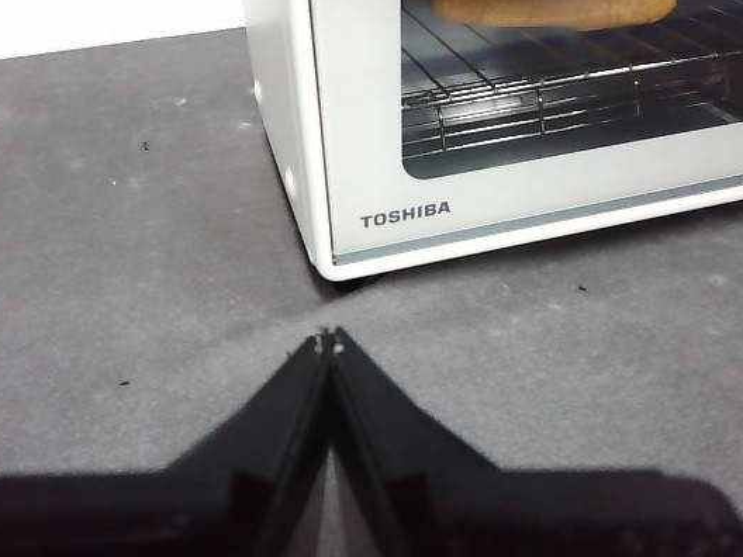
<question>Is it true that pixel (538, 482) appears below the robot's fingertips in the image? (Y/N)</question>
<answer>Y</answer>
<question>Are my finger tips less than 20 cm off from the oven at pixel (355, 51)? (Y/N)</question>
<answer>Y</answer>
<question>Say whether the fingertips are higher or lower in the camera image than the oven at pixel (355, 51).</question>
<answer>lower</answer>
